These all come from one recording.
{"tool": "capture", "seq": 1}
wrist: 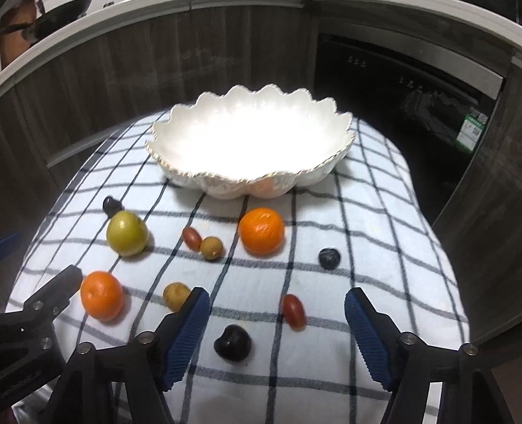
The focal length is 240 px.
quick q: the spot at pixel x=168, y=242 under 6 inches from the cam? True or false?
false
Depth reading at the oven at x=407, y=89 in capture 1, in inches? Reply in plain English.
That's 16.2 inches.
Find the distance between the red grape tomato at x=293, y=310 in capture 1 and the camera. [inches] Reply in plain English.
6.8 inches, roughly.
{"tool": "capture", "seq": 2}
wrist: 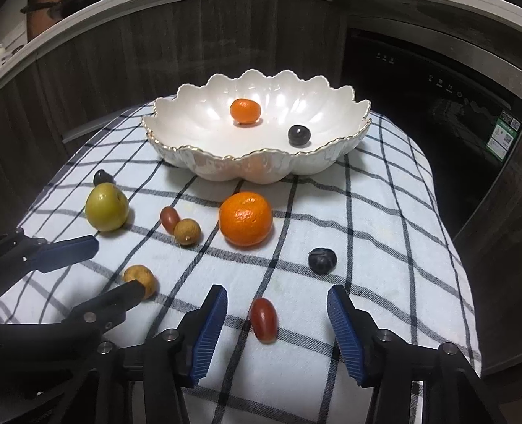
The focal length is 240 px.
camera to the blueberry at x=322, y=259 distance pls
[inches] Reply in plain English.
I'd say 6.7 inches.
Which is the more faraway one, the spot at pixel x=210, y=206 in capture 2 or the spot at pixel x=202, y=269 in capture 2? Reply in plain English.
The spot at pixel x=210, y=206 in capture 2, by depth.
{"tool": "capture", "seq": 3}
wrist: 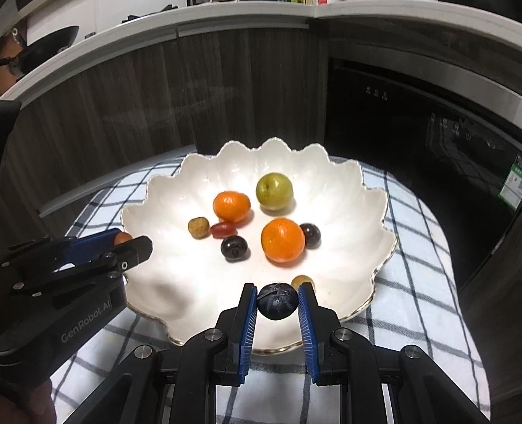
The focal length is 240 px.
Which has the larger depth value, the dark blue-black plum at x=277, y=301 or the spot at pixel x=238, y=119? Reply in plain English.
I'd go with the spot at pixel x=238, y=119.
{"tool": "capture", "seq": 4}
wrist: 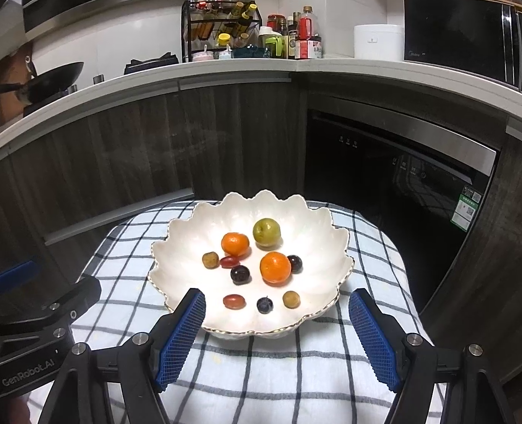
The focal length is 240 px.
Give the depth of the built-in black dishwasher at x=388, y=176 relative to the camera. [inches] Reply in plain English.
20.2 inches from the camera.
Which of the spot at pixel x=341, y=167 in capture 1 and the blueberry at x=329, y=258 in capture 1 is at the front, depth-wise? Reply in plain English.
The blueberry at x=329, y=258 in capture 1, it seems.
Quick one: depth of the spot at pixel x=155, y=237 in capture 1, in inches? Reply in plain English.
Estimated at 9.8 inches.
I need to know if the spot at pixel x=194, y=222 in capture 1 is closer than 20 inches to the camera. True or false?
true
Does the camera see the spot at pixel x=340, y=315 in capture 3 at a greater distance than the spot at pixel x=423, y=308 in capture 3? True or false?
false
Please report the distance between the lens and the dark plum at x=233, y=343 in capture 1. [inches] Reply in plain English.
It's about 5.9 inches away.
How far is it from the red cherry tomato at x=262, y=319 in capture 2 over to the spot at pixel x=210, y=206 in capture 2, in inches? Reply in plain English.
Estimated: 5.2 inches.
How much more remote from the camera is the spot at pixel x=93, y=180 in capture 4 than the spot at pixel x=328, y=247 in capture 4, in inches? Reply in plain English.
Depth difference is 9.0 inches.
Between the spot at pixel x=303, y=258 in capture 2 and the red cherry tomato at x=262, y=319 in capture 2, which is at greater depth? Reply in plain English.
The spot at pixel x=303, y=258 in capture 2 is further away.
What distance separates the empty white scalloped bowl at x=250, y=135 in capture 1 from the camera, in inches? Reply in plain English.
Close to 15.3 inches.
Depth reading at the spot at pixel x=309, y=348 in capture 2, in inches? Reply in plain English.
About 5.2 inches.
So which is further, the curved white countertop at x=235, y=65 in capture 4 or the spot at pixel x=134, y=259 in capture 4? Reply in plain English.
The curved white countertop at x=235, y=65 in capture 4, by depth.
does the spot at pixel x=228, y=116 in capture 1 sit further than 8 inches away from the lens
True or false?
true
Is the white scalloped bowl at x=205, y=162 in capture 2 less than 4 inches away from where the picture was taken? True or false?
false
